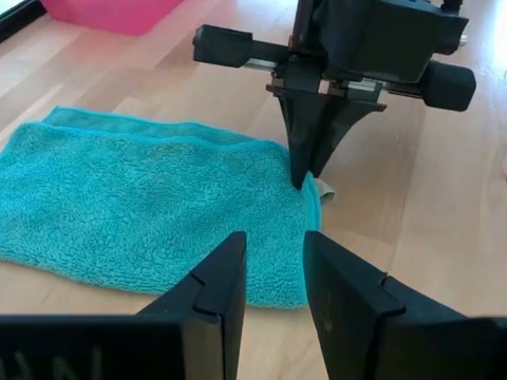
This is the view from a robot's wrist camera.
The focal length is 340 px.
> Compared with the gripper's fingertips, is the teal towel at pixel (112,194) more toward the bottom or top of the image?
top
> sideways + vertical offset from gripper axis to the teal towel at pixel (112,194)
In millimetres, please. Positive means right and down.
(-113, 38)
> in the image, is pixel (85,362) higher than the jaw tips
no
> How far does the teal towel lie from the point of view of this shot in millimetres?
272
